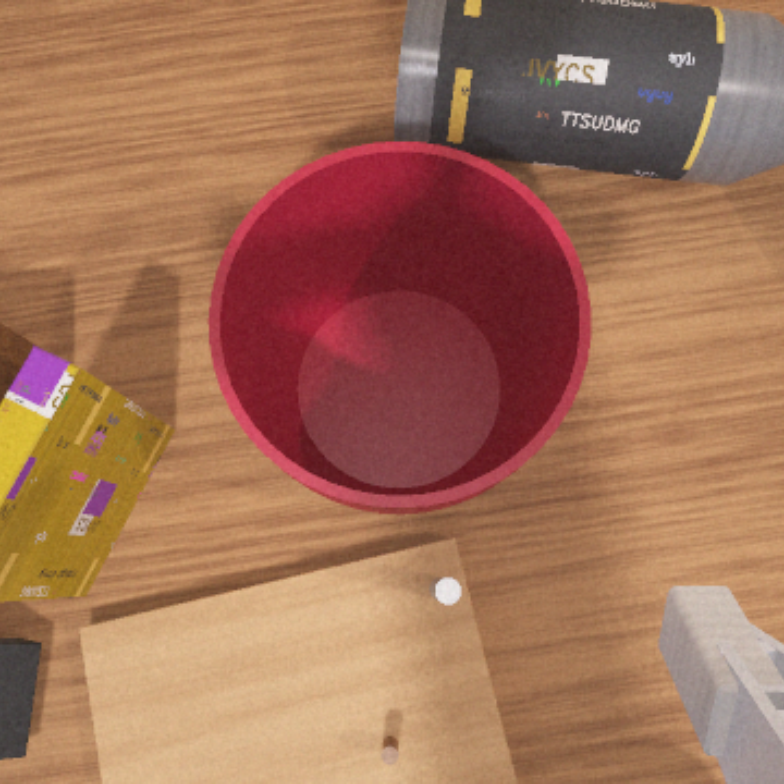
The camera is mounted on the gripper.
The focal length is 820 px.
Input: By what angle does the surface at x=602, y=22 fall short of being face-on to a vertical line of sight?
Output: 9°
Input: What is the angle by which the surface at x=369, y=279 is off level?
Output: 73°
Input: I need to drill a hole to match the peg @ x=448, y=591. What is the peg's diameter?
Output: 0.3 in
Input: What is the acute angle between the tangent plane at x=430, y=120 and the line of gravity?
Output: 20°
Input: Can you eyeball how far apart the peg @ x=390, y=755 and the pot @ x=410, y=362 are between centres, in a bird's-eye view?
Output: 5.6 in
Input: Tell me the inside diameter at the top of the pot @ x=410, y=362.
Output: 4.4 in
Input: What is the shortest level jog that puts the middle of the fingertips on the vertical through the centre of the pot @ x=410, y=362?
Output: 3.4 in
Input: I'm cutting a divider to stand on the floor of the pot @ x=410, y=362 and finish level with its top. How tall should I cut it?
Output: 3.9 in
